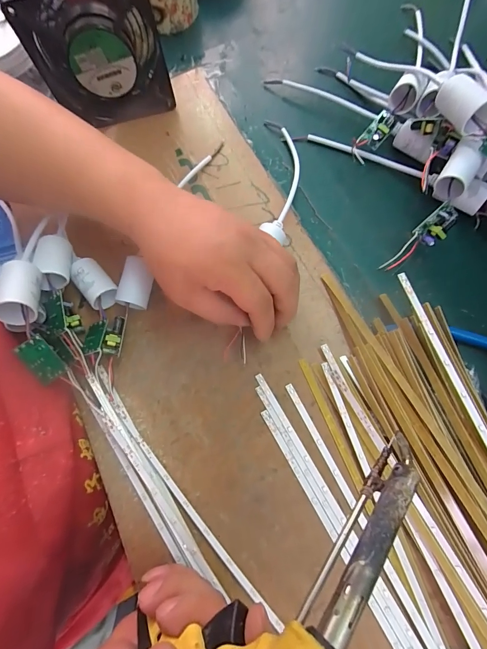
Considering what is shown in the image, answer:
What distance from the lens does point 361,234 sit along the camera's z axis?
31.8cm

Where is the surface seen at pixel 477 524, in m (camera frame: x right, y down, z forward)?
(0.155, 0.132, 0.211)

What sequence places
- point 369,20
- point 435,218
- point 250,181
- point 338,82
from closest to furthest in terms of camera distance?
point 435,218 → point 250,181 → point 338,82 → point 369,20

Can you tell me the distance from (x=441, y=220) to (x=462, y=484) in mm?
212

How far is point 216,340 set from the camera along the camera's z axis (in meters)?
0.289

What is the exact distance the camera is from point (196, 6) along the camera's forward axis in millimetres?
399

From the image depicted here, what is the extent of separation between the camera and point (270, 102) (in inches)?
14.54

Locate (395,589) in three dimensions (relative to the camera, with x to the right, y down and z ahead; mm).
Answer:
(108, 189, 227)

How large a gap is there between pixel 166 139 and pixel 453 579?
468 millimetres

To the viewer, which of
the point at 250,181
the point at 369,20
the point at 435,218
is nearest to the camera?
the point at 435,218

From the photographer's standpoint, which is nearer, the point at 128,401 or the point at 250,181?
the point at 128,401

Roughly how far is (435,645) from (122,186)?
0.384 meters

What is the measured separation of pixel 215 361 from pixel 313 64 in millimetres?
375

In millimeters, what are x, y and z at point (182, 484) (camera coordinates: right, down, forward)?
(-49, 129, 257)

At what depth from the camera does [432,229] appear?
0.934 feet

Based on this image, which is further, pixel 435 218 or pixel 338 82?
pixel 338 82

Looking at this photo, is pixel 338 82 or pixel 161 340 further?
pixel 338 82

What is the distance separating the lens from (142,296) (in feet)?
0.940

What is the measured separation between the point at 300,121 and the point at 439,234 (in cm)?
20.5

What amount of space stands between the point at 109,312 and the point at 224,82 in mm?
311

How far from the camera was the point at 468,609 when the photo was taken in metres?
0.209

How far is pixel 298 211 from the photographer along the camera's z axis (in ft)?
1.072

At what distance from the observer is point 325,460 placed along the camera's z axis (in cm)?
25.6
